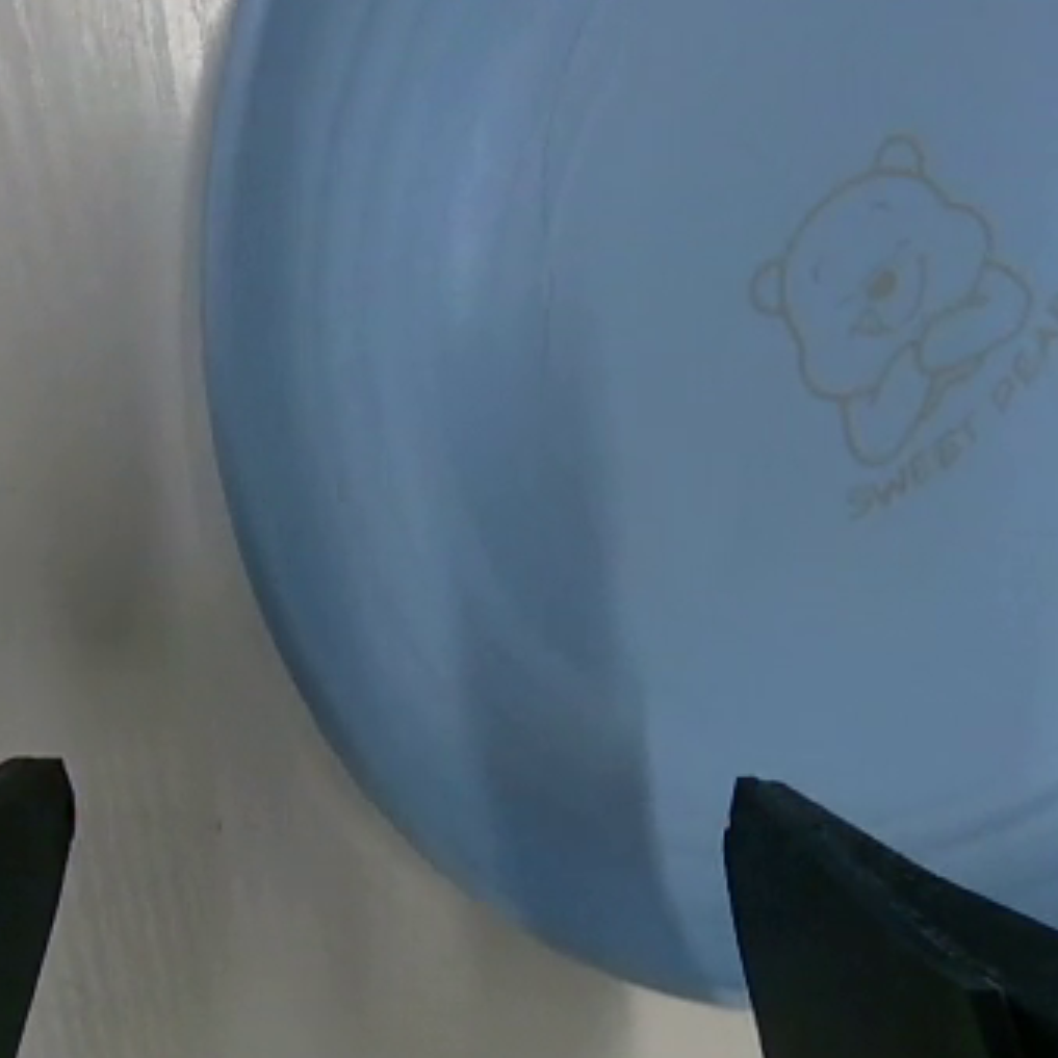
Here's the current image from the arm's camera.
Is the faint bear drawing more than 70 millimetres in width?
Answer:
Nope.
